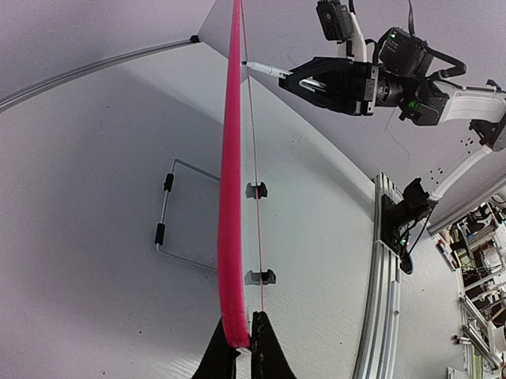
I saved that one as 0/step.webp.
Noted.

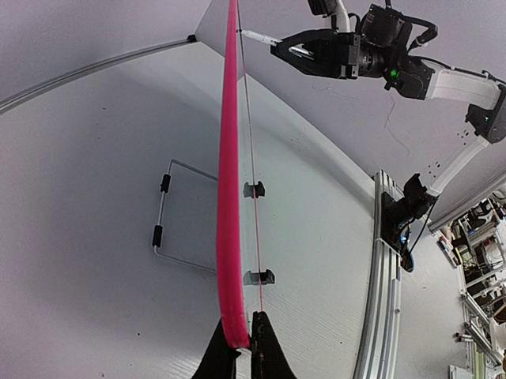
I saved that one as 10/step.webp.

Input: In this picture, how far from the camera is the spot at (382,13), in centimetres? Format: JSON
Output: {"value_cm": 29.9}
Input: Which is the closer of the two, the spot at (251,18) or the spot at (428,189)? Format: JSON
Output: {"value": "spot at (428,189)"}
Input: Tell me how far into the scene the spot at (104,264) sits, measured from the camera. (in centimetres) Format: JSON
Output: {"value_cm": 27.7}
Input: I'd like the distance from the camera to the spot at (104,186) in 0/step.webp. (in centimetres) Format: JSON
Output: {"value_cm": 33.0}
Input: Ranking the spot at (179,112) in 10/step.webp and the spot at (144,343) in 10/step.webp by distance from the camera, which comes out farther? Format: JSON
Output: {"value": "spot at (179,112) in 10/step.webp"}
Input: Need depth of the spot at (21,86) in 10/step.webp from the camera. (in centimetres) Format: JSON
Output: {"value_cm": 33.7}
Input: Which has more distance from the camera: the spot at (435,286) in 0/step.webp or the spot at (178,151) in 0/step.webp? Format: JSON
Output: {"value": "spot at (435,286) in 0/step.webp"}
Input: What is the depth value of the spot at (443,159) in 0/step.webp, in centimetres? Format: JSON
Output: {"value_cm": 68.3}
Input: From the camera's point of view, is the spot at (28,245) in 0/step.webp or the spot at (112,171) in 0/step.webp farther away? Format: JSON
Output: {"value": "spot at (112,171) in 0/step.webp"}
